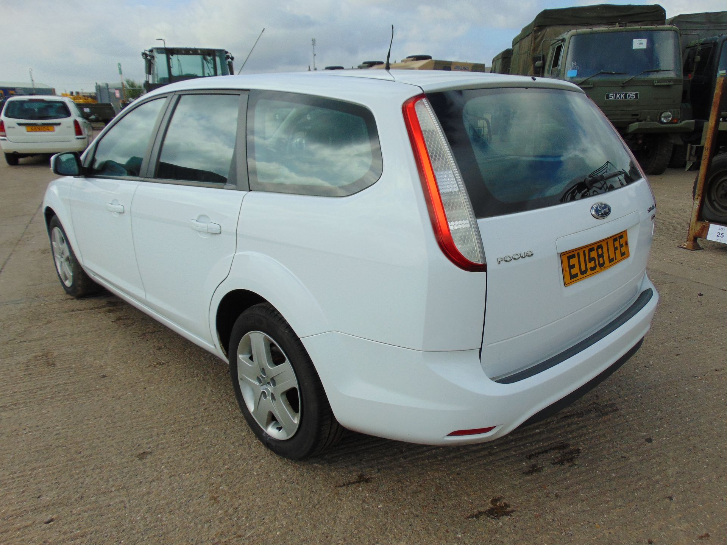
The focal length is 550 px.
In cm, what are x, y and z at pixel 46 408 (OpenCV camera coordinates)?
(-163, 70, 281)

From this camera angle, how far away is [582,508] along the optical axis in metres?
2.10

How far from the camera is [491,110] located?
6.49 feet

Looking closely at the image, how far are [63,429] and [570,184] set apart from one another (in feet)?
8.30

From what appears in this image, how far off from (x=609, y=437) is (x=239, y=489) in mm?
1683

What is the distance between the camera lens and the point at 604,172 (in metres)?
2.25

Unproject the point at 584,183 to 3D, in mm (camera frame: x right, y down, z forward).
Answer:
(860, -347, 2129)

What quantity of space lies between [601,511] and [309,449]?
114 centimetres

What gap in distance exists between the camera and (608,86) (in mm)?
9289

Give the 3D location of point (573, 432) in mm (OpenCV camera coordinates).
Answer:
(992, 757, 2592)

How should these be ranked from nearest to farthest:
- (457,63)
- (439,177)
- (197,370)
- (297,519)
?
(439,177)
(297,519)
(197,370)
(457,63)

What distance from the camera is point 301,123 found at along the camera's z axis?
2162mm

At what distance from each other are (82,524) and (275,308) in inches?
42.2

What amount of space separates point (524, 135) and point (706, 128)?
14.5 feet

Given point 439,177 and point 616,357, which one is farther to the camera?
point 616,357

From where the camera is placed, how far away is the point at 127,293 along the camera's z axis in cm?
332

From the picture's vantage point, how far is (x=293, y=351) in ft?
6.77

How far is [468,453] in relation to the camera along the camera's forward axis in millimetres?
2451

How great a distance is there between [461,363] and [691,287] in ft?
12.0

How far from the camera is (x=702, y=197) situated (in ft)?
17.7

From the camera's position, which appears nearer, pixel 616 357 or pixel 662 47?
pixel 616 357

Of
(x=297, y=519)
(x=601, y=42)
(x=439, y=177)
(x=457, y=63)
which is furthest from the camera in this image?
(x=457, y=63)
